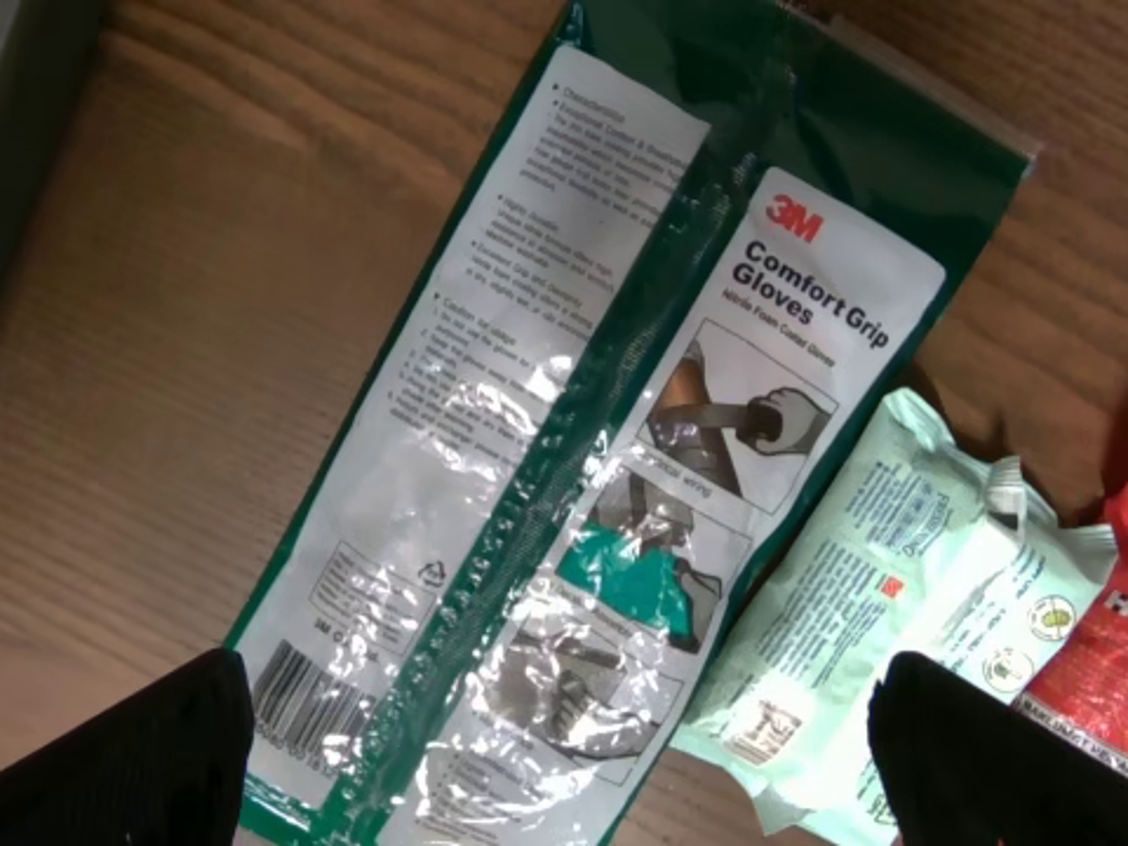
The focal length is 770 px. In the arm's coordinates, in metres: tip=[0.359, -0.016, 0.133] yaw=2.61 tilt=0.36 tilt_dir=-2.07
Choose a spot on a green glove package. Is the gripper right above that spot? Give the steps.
Green glove package: pixel (724, 219)
Spot straight below the gripper: (556, 497)
Error right in the image: about 0.046 m
Error up in the image: about 0.079 m
Image right, in the arm's axes = (cos(yaw), sin(yaw)) = (cos(2.61), sin(2.61)) = (-0.862, 0.507)
Image up, in the arm's axes = (-sin(yaw), cos(yaw)) = (-0.507, -0.862)
Move = error right * image right + error up * image up = 0.046 * (-0.862, 0.507) + 0.079 * (-0.507, -0.862) = (-0.080, -0.045) m
Goal = tip + move = (0.359, -0.016) + (-0.080, -0.045) = (0.279, -0.061) m
Distance to move = sqrt((-0.080)^2 + (-0.045)^2) = 0.092 m
Lined up (within 0.02 m)? 0.092 >= 0.02, so no
